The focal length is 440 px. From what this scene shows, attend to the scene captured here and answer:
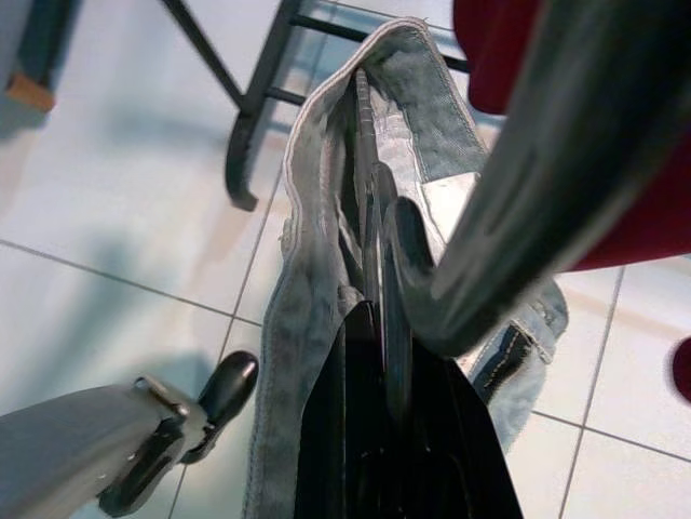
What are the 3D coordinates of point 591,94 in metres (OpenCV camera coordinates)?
(0.030, -0.019, 0.052)

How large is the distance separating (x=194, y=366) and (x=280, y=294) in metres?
0.622

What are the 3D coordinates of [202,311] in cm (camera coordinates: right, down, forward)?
(-22.7, 9.5, 68.4)

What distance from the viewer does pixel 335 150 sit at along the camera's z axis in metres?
0.149

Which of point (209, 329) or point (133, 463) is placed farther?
point (209, 329)

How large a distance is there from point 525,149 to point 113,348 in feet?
2.486

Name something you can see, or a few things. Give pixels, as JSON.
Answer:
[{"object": "grey hanger", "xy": [405, 254]}]

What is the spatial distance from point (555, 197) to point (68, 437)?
1.113 ft

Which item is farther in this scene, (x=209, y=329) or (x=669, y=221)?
(x=209, y=329)

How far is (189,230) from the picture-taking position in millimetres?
699

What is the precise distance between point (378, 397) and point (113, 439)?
1.057 ft

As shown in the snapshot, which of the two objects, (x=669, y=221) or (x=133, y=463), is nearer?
(x=669, y=221)

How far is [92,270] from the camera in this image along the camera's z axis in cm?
70.3

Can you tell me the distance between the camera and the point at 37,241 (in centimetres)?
71.5

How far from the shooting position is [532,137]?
0.060 m

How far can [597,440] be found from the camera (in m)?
0.651

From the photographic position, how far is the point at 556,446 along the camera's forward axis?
65.1 centimetres

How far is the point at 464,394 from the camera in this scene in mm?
72
